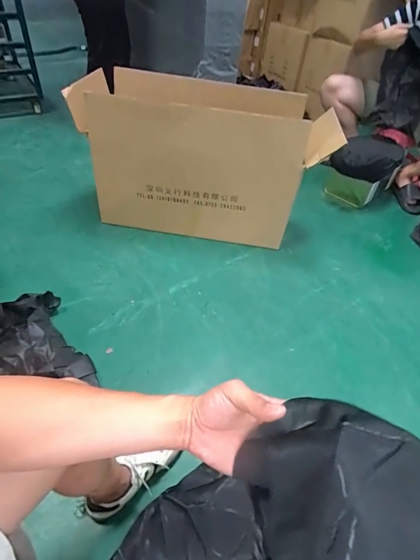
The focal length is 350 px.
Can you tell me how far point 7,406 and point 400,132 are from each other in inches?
78.22

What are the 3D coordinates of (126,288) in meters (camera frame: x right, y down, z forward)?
(-0.301, 0.029, 1.253)

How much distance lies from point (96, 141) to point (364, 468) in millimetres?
1287

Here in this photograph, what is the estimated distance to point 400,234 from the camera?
1638 millimetres

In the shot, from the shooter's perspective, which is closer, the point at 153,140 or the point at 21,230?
the point at 153,140

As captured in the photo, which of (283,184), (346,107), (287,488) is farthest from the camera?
(346,107)

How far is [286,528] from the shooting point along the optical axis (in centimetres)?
32.7

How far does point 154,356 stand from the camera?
42.24 inches

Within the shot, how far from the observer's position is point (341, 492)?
0.282m

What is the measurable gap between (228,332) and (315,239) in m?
0.655

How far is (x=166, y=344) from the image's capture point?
1.092 m

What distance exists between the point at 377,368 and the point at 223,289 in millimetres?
566

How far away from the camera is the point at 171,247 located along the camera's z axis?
55.33 inches

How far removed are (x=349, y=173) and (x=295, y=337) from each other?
92.9 centimetres

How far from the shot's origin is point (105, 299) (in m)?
1.213

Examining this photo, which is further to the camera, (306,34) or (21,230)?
(306,34)

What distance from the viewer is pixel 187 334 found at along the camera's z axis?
1.127 meters

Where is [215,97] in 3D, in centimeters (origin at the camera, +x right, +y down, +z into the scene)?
(1.9, -61.2, 116.6)

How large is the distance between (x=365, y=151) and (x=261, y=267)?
835 mm

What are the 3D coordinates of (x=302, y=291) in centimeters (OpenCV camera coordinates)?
(35.2, 4.4, 131.8)

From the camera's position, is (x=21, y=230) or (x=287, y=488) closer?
(x=287, y=488)

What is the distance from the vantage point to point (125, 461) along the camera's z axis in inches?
30.05

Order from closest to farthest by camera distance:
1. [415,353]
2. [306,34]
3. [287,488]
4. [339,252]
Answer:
[287,488] → [415,353] → [339,252] → [306,34]
